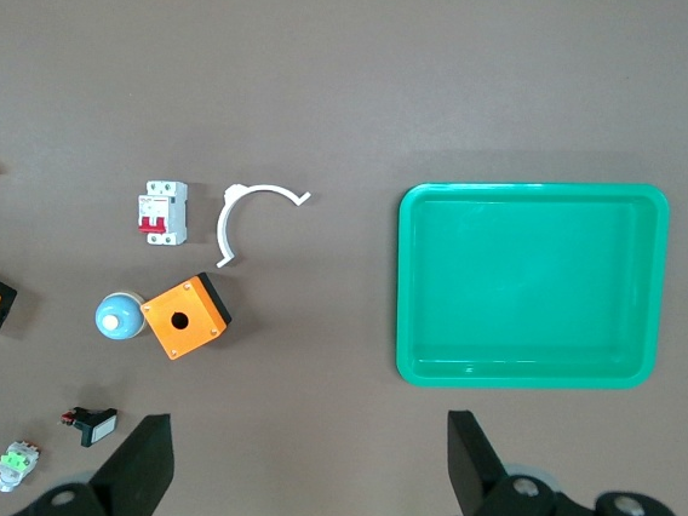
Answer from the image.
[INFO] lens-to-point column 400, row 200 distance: 60 cm
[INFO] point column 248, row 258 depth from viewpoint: 62 cm
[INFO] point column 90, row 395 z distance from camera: 65 cm
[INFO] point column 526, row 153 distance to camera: 59 cm
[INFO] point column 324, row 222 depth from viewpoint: 61 cm
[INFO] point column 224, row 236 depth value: 60 cm
